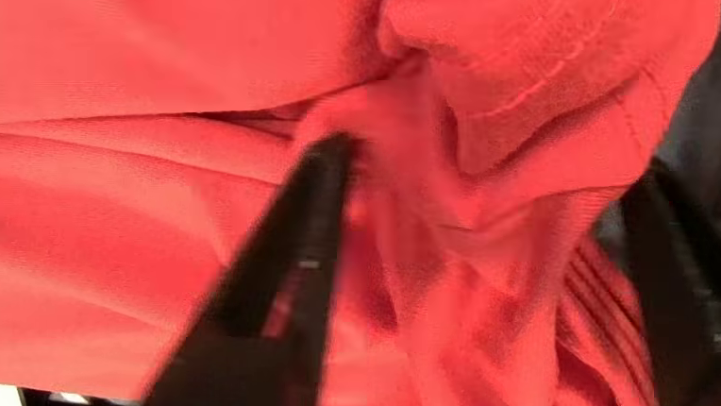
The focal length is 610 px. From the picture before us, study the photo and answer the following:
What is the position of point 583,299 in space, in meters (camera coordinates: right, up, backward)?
(0.048, -0.021, -0.128)

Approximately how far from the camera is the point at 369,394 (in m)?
0.156

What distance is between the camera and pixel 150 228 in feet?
0.498

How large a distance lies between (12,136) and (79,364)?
0.200ft

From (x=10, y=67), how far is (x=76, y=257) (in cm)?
4.5

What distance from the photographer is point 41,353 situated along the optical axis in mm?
169

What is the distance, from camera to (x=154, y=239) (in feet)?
0.498

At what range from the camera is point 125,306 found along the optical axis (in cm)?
15.2

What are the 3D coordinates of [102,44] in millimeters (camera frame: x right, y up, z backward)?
(-51, 31, -126)

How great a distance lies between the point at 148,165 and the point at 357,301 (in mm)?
57

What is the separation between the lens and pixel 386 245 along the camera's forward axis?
130 mm

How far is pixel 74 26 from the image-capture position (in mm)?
124

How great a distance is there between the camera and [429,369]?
135 millimetres

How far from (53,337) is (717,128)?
0.173m

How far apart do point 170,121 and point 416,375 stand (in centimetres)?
7.8

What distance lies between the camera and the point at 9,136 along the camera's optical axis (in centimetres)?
14.8

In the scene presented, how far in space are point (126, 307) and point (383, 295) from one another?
0.202ft

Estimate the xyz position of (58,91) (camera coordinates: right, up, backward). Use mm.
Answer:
(-62, 23, -133)
